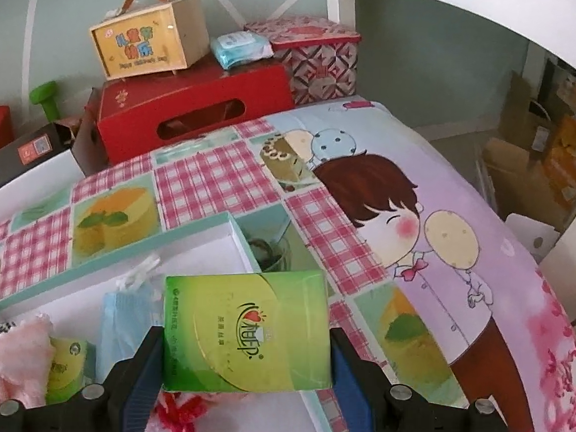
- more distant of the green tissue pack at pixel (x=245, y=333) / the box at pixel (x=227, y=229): box
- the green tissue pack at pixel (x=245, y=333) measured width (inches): 2.4
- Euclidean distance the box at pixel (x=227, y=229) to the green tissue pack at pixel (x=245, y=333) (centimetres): 18.4
